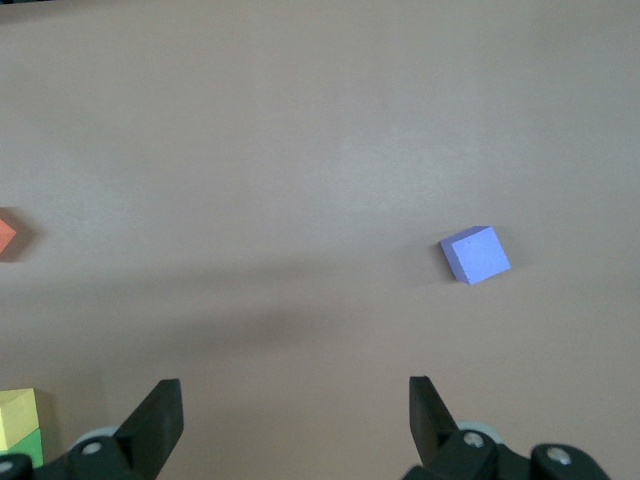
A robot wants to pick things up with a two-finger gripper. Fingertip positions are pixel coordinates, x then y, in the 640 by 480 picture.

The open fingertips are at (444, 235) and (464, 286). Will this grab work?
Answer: Yes

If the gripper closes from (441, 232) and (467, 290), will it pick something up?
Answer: Yes

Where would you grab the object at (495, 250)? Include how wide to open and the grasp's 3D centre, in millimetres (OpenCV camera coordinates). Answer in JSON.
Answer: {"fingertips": [[441, 260], [504, 246]], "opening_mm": 89, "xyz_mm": [210, 16, 538]}

